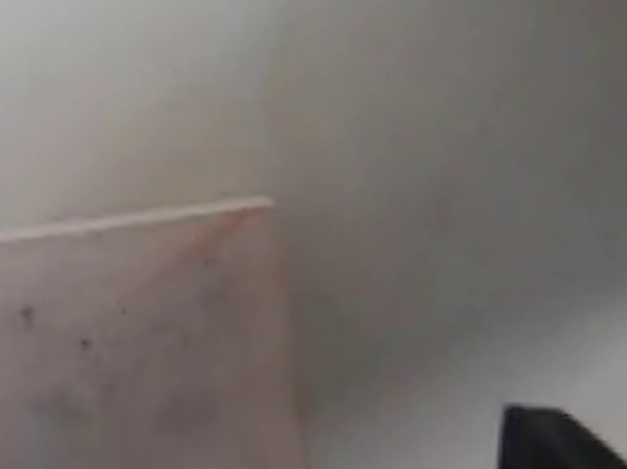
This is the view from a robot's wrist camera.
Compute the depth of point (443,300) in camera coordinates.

7.3 inches, roughly.

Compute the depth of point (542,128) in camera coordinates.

7.3 inches, roughly.

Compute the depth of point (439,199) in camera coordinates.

7.3 inches, roughly.

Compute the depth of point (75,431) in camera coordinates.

5.6 inches, roughly.

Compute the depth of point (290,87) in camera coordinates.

7.2 inches, roughly.

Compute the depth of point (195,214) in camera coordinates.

5.6 inches, roughly.

